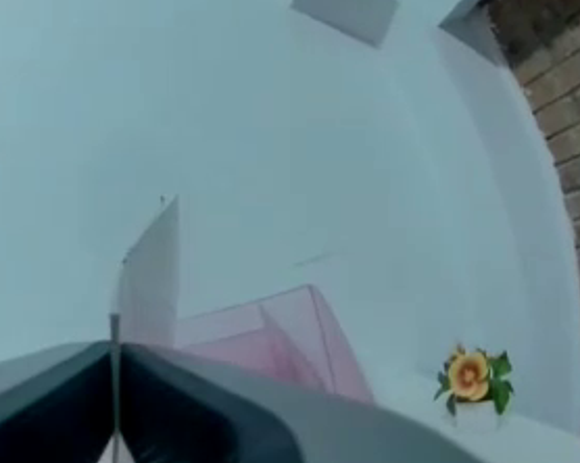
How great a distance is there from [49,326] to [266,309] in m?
0.399

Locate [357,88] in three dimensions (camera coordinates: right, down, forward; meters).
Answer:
(0.168, -0.308, 0.716)

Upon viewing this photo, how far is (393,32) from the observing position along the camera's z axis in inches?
26.79

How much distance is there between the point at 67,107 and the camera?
1.625 ft

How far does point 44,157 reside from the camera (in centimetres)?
47.3

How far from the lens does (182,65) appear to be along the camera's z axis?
1.927 ft

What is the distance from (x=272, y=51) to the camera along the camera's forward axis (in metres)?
0.659

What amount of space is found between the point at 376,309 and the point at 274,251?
0.242 m

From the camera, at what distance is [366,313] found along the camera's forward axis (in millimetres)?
668

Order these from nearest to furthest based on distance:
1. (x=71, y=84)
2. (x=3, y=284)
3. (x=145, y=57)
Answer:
(x=3, y=284)
(x=71, y=84)
(x=145, y=57)

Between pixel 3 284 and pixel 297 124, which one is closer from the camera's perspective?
pixel 3 284

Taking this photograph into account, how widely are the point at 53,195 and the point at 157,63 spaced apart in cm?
36.0

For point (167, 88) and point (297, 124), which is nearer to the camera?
point (167, 88)

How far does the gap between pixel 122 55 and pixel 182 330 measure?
57.7cm

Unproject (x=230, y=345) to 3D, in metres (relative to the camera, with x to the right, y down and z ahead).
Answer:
(-0.086, 0.186, 0.512)

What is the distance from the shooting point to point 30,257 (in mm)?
452

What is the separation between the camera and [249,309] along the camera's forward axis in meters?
0.531

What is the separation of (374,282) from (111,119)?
2.029 feet

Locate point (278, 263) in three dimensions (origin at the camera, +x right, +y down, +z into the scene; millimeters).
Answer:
(-20, 60, 615)

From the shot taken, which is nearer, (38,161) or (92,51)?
(38,161)

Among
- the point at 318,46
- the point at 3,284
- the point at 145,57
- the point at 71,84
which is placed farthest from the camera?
the point at 318,46

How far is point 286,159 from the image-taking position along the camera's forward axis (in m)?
0.640

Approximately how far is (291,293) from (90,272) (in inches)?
14.04
